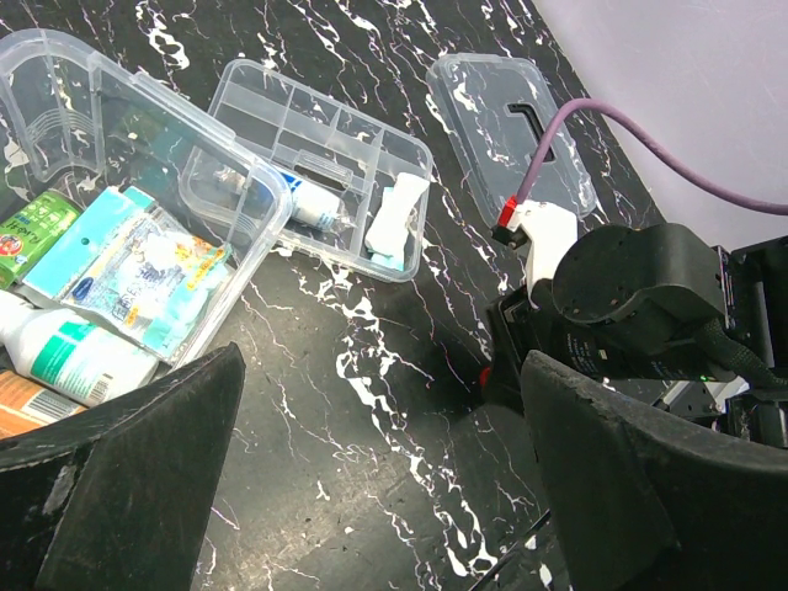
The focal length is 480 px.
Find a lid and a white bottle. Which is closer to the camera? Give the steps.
Lid: at (496, 105), depth ≈ 58.5 cm
White bottle: at (56, 347), depth ≈ 27.2 cm
Depths: 27.2 < 58.5
Closer: white bottle
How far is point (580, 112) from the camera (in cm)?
65.9
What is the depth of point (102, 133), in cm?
31.3
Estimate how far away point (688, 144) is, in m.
0.658
